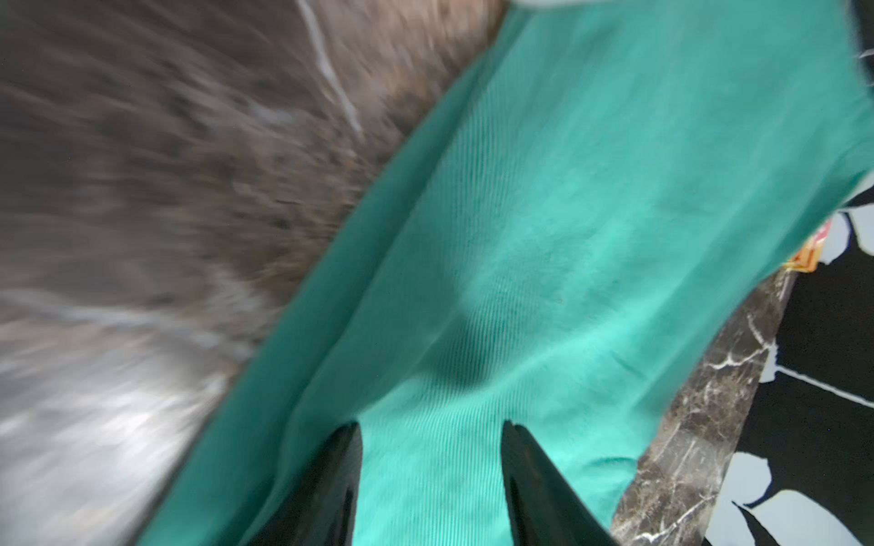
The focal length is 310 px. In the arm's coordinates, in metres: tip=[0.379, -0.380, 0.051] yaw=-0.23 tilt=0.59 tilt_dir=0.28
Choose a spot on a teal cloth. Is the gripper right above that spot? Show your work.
Teal cloth: pixel (611, 118)
Spot straight below the gripper: (400, 400)
Error right in the picture ≈ 0.064 m
Error up in the picture ≈ 0.093 m
Picture right, in the arm's axes = (cos(yaw), sin(yaw)) = (cos(-0.23), sin(-0.23)) = (0.974, -0.228)
Picture up, in the arm's axes = (-sin(yaw), cos(yaw)) = (0.228, 0.974)
Move = error right × picture right + error up × picture up = 0.064 × (0.974, -0.228) + 0.093 × (0.228, 0.974) = (0.084, 0.076) m
New position = tip + move = (0.379, -0.380) + (0.084, 0.076) = (0.463, -0.304) m
Distance to move = √(0.084² + 0.076²) = 0.113 m
Lined up (within 0.02 m)? 0.113 ≥ 0.02, so no
